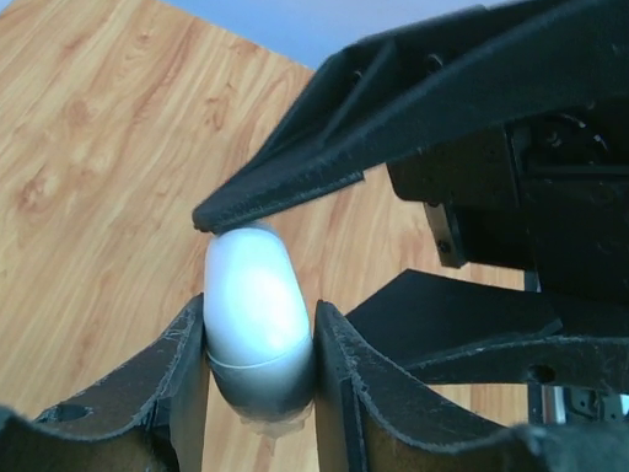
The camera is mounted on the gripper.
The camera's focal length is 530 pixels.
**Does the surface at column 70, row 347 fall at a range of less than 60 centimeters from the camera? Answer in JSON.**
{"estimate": true}

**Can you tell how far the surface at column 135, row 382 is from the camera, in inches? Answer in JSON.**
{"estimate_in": 3.4}

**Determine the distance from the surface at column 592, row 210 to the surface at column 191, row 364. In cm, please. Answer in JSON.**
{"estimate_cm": 11.6}

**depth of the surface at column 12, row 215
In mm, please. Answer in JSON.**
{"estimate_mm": 469}

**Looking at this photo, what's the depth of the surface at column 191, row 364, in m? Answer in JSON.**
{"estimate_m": 0.106}

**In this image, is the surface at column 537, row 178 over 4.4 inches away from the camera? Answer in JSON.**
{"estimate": true}

